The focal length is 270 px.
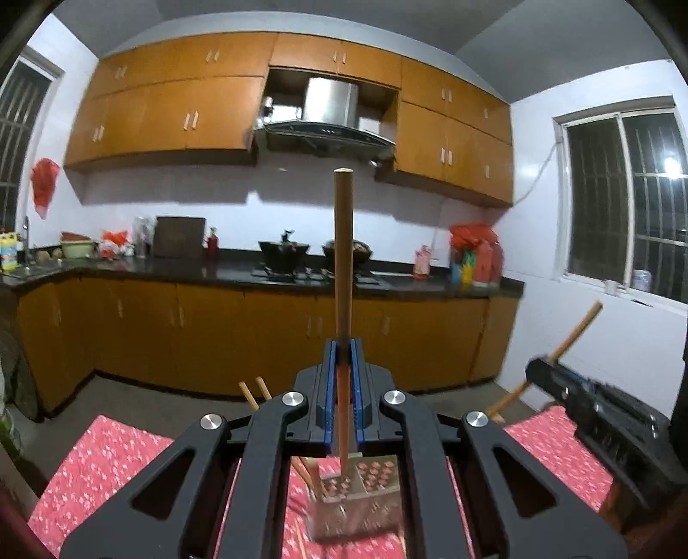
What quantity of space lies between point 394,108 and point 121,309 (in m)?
2.210

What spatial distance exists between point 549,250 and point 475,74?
63.88 inches

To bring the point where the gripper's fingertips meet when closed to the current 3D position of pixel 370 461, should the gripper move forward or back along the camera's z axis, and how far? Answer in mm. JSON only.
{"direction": "forward", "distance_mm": 148}

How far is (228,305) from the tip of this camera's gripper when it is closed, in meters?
1.305

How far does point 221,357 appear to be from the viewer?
1324 millimetres

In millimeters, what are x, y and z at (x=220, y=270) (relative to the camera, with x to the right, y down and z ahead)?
(-717, -51, 1433)

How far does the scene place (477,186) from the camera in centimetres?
174.1

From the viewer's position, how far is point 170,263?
1443 mm

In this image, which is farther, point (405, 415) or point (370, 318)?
point (370, 318)

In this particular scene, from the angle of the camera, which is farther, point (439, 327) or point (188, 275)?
point (439, 327)

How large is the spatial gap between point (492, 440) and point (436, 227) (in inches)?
88.44

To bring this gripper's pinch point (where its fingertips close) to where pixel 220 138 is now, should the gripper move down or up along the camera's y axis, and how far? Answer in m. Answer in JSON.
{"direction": "up", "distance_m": 0.875}

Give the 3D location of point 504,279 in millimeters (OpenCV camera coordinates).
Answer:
(1349, -2, 1942)

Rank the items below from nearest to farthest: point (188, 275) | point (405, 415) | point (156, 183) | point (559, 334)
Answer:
point (405, 415) → point (188, 275) → point (559, 334) → point (156, 183)

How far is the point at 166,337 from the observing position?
1.228 m

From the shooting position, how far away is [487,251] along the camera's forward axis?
6.003 feet

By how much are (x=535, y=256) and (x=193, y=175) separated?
2.631 m

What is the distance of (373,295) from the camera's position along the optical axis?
1.464 m

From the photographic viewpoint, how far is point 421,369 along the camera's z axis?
1640 mm

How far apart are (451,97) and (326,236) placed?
4.889 feet

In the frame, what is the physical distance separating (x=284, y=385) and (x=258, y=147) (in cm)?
158.5

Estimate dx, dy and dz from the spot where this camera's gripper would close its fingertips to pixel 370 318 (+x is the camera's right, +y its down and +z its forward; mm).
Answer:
(155, 184, 1353)

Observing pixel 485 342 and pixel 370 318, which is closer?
pixel 370 318

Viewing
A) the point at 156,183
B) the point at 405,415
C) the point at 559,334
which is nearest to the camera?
the point at 405,415

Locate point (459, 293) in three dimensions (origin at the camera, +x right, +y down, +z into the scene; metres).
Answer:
(0.748, 0.088, 1.607)

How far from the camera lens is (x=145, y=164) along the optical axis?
1446mm

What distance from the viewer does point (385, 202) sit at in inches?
78.18
